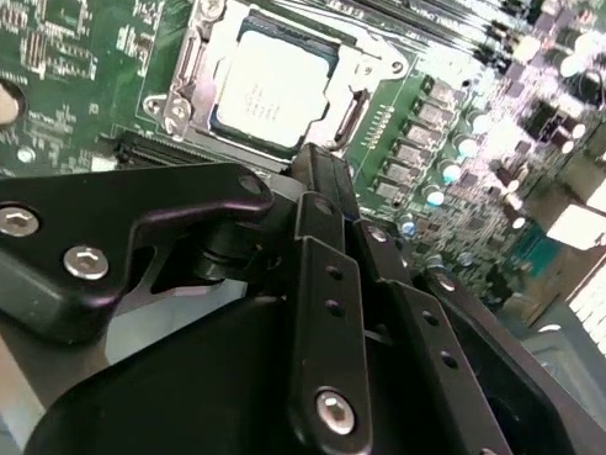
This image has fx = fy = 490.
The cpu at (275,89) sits 20.8 cm from the camera.
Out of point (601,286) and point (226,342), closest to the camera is point (226,342).
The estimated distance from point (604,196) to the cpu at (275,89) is 15.1 cm.
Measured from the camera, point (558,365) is 21.6 cm away.
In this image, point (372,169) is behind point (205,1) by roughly 4.9 cm.
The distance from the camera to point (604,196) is 21.7 cm.
